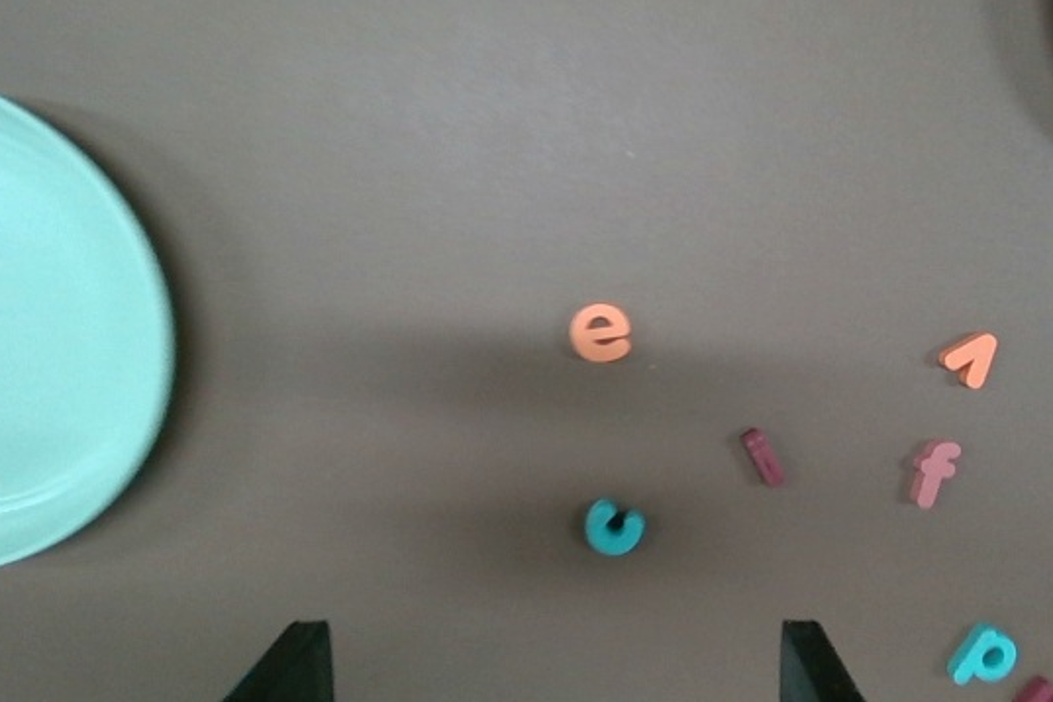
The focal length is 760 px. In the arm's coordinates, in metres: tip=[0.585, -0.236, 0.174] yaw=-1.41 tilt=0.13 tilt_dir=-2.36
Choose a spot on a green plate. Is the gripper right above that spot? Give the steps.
Green plate: at (71, 297)
Going straight down, the gripper lands at: (553, 414)
Gap right in the picture: about -0.195 m
Gap up in the picture: about 0.059 m
Picture right, in the arm's axes = (cos(yaw), sin(yaw)) = (cos(-1.41), sin(-1.41)) = (0.160, -0.987)
Picture up, in the arm's axes = (-sin(yaw), cos(yaw)) = (0.987, 0.160)
Move = gap right * picture right + gap up * picture up = -0.195 * (0.160, -0.987) + 0.059 * (0.987, 0.160) = (0.027, 0.202) m
New position = tip + move = (0.585, -0.236) + (0.027, 0.202) = (0.612, -0.034) m
Distance to move = sqrt(0.027^2 + 0.202^2) = 0.204 m
Lined up (within 0.02 m)? 0.204 >= 0.02, so no
